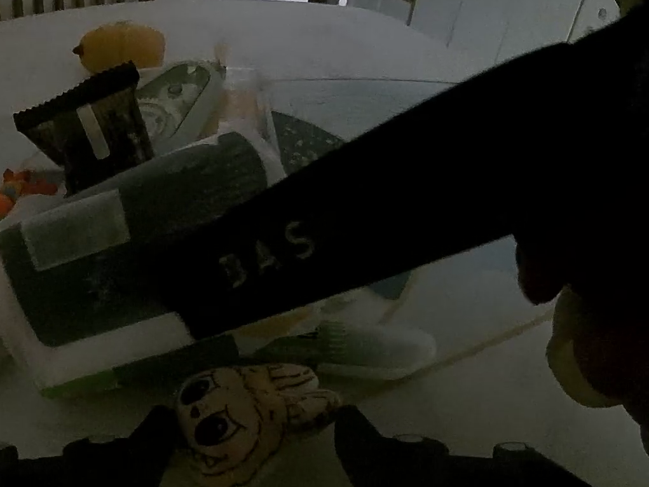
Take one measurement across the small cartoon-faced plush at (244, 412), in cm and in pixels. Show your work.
Actual size: about 3.1 cm
Endpoints: (209, 370), (278, 453)
Size in the image = sqrt((278 - 209)^2 + (453 - 370)^2) = 108 px
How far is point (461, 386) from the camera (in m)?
0.19
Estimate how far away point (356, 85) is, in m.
0.36
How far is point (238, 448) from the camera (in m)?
0.12
